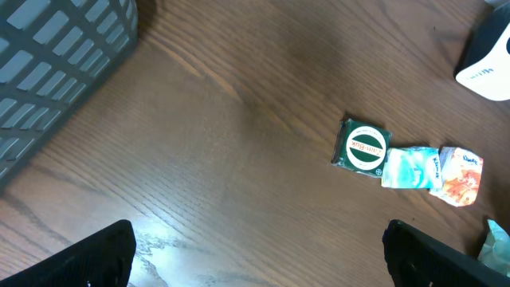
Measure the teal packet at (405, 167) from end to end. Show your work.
True size ~ 7.5 cm
Endpoints: (384, 167), (440, 167)
Apparent size = 440 - 384 = 56 px
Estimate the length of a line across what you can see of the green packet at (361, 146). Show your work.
True size ~ 6.2 cm
Endpoints: (355, 171), (368, 124)
Apparent size = sqrt((368 - 355)**2 + (171 - 124)**2) = 49 px
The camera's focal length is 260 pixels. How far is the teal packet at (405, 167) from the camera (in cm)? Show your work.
Depth = focal length * true size / apparent size = 260 * 7.5 / 56 = 34.8 cm
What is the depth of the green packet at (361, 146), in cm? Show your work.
Depth = focal length * true size / apparent size = 260 * 6.2 / 49 = 32.9 cm
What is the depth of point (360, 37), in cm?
37.2
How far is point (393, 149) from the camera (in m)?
0.337
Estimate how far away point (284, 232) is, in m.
0.332
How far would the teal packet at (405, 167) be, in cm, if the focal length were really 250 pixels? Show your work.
Depth = focal length * true size / apparent size = 250 * 7.5 / 56 = 33.5 cm
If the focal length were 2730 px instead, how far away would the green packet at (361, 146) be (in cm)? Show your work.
Depth = focal length * true size / apparent size = 2730 * 6.2 / 49 = 345.4 cm
